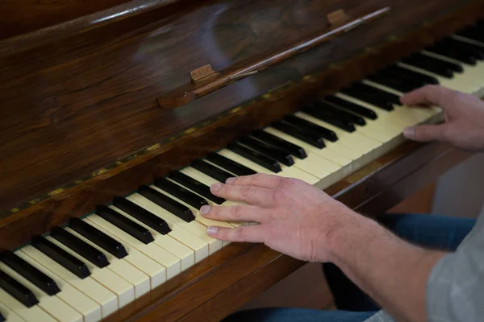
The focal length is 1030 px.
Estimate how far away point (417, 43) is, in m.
1.560
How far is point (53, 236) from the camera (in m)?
1.142
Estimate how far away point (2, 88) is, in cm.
108.4
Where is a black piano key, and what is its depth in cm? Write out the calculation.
Location: (433, 64)
Edges: (403, 58), (461, 71)
Size in pixels = √((461 - 403)² + (71 - 58)²) = 59 px
Real size ≈ 8.8 cm
Distance from the camera = focal length · real size / size in pixels = 1030 · 8.8 / 59 = 153.6 cm
